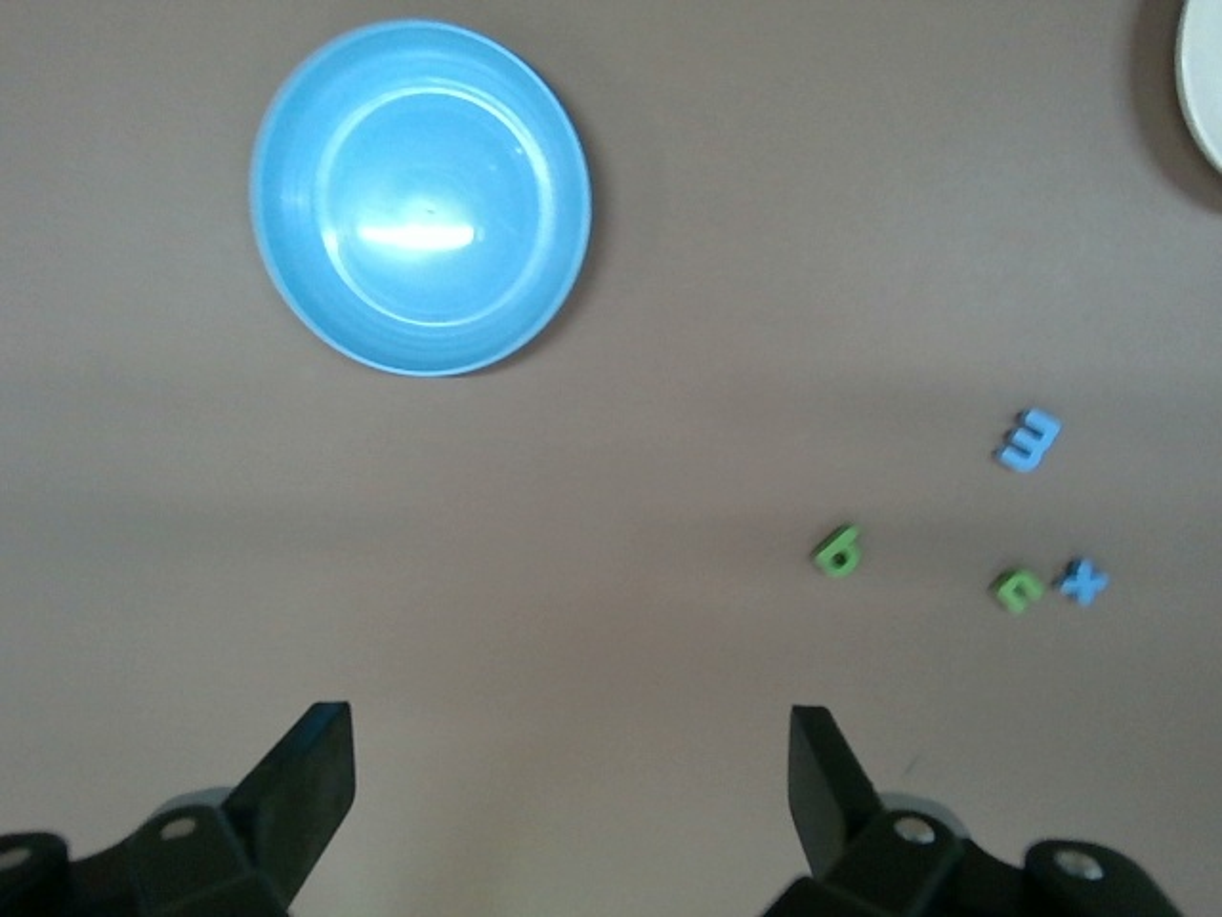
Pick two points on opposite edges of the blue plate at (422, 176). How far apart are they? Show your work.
Actual size ~ 20.0 cm
Edge pixels: (251, 198), (589, 198)
Size in the image = 589 - 251 = 338 px
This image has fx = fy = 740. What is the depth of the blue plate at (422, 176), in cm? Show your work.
Distance from the camera = focal length * actual size / size in the image = 740 * 20.0 / 338 = 43.8 cm
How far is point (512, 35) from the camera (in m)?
0.436
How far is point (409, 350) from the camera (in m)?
0.459
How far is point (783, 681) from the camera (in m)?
0.516
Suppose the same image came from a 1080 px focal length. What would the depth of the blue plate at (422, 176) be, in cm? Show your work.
Distance from the camera = focal length * actual size / size in the image = 1080 * 20.0 / 338 = 63.9 cm
